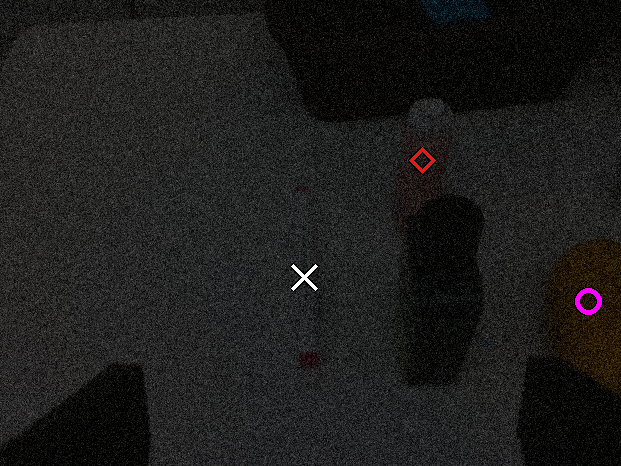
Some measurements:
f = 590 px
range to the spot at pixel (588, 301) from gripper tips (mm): 280
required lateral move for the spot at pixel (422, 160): right
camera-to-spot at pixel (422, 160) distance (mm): 387
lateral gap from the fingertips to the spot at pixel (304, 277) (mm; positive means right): -10
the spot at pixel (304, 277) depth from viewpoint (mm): 415
